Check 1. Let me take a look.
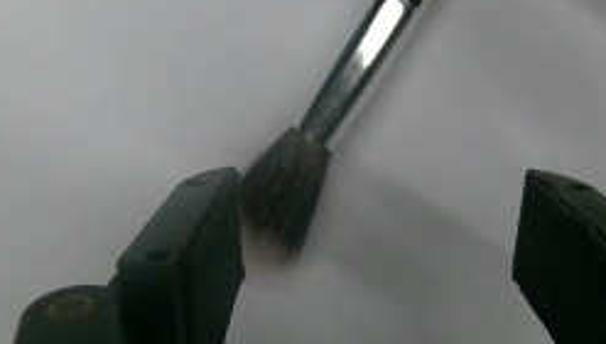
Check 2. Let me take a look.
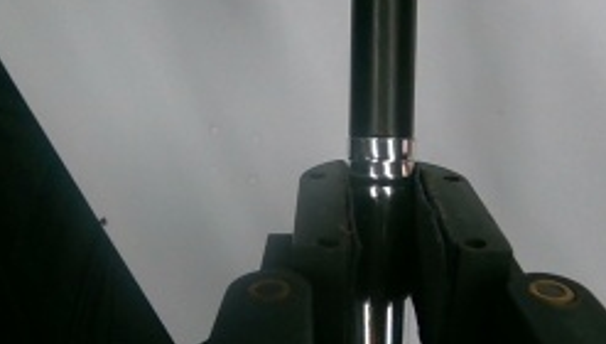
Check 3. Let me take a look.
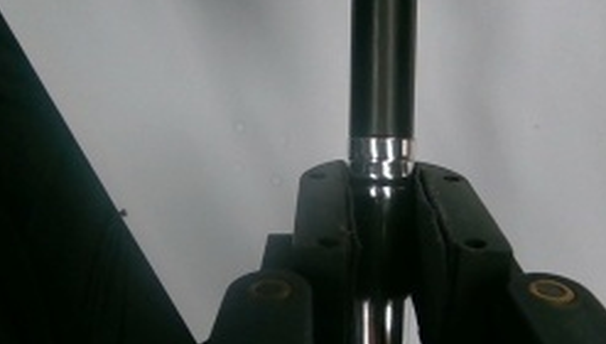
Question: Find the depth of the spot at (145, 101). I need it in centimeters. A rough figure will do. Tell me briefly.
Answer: 19cm, roughly.

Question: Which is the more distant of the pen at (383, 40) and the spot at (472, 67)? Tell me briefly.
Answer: The spot at (472, 67), I'd say.

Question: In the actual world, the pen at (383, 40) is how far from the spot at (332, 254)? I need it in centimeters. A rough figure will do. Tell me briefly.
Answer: About 3cm.

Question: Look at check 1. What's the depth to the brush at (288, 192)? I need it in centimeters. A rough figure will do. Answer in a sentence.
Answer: I'd estimate 13cm.

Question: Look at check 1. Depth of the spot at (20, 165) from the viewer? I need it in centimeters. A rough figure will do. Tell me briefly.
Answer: Looks like 14cm.

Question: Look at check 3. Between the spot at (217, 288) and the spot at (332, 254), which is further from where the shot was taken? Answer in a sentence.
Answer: The spot at (217, 288) is further away.

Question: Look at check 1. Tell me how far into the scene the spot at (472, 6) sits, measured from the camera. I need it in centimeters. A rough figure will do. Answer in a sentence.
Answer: I'd estimate 13cm.

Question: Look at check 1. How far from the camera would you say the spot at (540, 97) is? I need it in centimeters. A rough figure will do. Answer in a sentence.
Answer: It's roughly 13cm from the lens.

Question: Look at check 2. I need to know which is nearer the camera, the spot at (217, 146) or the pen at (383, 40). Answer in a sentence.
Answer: The pen at (383, 40) is nearer the lens.

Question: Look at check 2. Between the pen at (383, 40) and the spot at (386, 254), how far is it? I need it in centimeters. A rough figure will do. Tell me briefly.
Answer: approx 3cm

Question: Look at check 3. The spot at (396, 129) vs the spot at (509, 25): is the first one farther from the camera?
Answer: nope

